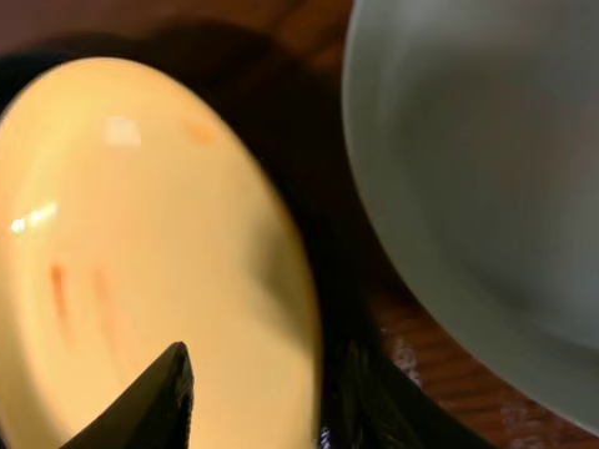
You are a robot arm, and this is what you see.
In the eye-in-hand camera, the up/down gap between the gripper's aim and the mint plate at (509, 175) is 3.6 centimeters up.
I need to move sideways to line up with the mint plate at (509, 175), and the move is 7.2 centimeters to the right.
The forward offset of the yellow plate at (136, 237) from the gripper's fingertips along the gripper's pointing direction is 7.7 centimeters.
